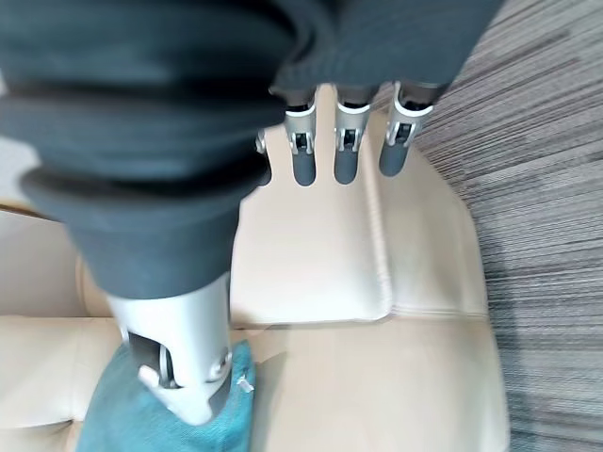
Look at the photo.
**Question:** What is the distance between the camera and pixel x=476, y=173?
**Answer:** In camera coordinates, pixel x=476, y=173 has a depth of 61.2cm.

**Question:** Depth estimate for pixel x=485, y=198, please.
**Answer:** Pixel x=485, y=198 lies at roughly 59.4cm from the camera.

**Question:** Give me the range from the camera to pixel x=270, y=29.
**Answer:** The estimated depth of pixel x=270, y=29 from the camera is 4.8cm.

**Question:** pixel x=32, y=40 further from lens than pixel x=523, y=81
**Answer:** no

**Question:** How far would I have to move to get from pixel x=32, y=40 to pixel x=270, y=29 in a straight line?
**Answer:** In the real scene, pixel x=32, y=40 and pixel x=270, y=29 are separated by 3.3cm, point to point.

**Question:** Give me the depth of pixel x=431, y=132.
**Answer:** By my estimate, pixel x=431, y=132 is 68.8cm from the camera.

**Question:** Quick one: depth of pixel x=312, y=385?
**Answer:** The distance from the camera to pixel x=312, y=385 is 33.4cm.

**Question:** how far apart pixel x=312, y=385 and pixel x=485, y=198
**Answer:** The distance of pixel x=312, y=385 from pixel x=485, y=198 is about 51.1cm.

